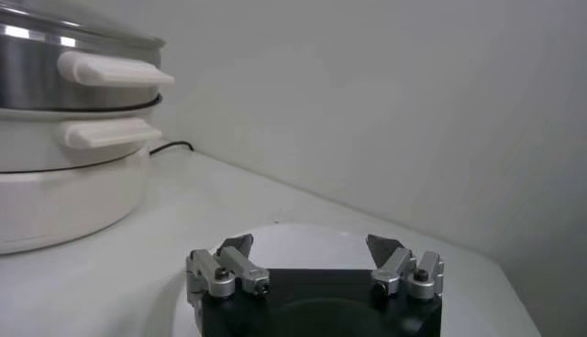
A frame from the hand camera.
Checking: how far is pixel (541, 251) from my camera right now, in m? approximately 0.492 m
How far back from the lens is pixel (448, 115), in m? approximately 0.486 m
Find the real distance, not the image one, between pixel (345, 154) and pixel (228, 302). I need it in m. approximately 0.449 m
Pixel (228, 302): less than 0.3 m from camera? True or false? true
